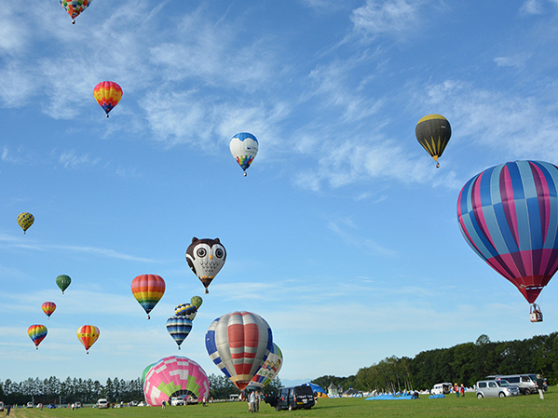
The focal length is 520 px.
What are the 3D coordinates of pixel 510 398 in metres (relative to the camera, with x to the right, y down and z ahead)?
(15.01, 12.33, 34.39)

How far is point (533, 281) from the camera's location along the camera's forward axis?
104 feet

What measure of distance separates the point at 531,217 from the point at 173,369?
43.4m

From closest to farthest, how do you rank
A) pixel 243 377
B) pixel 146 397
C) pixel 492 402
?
pixel 492 402
pixel 243 377
pixel 146 397

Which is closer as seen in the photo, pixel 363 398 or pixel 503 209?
pixel 503 209

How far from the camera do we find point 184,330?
224ft

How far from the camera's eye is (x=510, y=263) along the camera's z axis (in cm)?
3222

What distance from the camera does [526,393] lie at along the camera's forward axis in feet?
131

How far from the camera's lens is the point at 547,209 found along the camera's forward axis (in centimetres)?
3129

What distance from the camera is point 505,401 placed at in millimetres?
30838

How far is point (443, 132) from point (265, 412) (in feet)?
78.5

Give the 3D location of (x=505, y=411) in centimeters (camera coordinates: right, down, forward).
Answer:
(962, 861, 2257)

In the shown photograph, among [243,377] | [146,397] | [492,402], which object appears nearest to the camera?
[492,402]

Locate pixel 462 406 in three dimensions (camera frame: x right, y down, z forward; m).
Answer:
(9.79, 10.56, 28.24)

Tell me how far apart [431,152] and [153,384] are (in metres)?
40.9

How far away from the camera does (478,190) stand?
110 feet

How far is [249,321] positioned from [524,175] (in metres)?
25.5

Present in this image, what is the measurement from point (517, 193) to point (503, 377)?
17.4 metres

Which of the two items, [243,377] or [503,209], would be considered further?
[243,377]

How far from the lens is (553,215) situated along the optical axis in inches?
1228

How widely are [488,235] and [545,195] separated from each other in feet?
12.9

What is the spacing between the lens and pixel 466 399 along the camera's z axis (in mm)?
37125

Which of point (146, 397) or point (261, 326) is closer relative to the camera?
point (261, 326)
